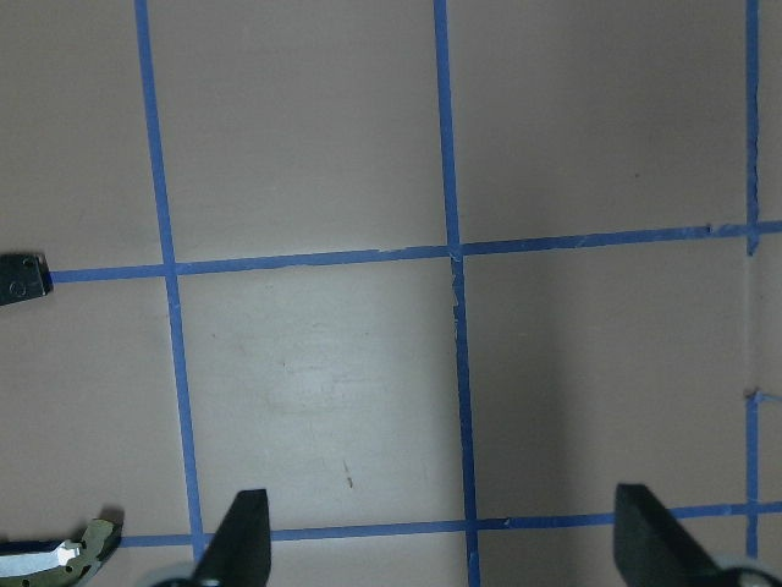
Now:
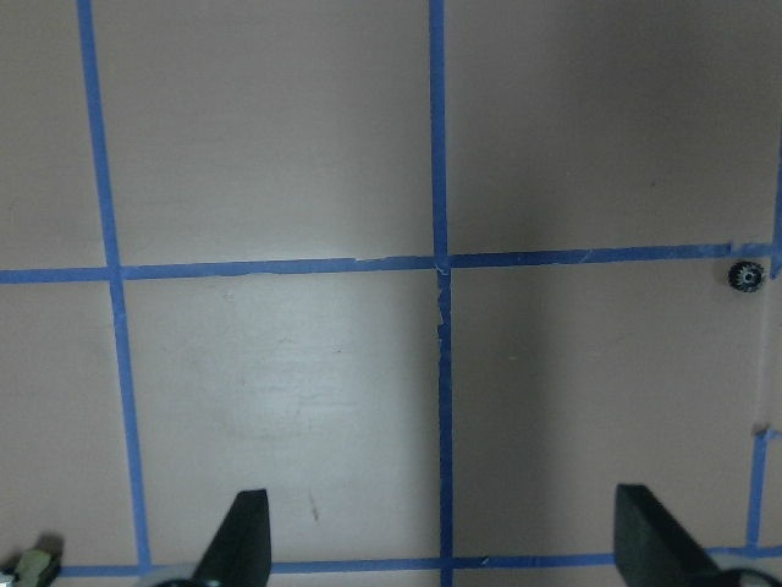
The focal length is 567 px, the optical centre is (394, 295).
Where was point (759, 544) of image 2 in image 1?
[759, 501]
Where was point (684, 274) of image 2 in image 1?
[671, 254]
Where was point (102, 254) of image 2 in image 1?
[159, 253]
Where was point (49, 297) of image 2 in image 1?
[114, 293]
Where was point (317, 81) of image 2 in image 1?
[342, 98]
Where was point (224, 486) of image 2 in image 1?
[267, 457]
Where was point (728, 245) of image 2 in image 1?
[708, 227]
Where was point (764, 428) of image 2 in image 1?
[754, 391]
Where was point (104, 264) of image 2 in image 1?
[161, 262]
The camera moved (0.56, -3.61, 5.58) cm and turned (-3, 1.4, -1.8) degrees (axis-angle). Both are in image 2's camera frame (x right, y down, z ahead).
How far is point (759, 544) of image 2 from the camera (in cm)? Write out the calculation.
In image 1: (759, 501)
Lens distortion: small
With the camera's turn undone = (759, 501) rotated by (3, -1.4, 1.8) degrees = (728, 476)
Shift in y = 476 - 544 = -68 px
Pixels from centre = 476 - 295 = 181 px
Depth = (focal length × move down - pixels from centre × move ahead) / shift = (567 × (-3.61) - 181 × 5.58) / (-68) = (-2046.87 - 1009.98) / (-68) = -3056.85 / (-68) = 45.0 cm
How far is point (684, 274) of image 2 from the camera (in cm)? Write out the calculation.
In image 1: (671, 254)
Lens distortion: small
With the camera's turn undone = (671, 254) rotated by (3, -1.4, 1.8) degrees = (657, 233)
Shift in y = 233 - 274 = -41 px
Pixels from centre = 233 - 295 = -62 px
Depth = (focal length × move down - pixels from centre × move ahead) / shift = (567 × (-3.61) - (-62) × 5.58) / (-41) = (-2046.87 - (-345.96)) / (-41) = -1700.91 / (-41) = 41.5 cm
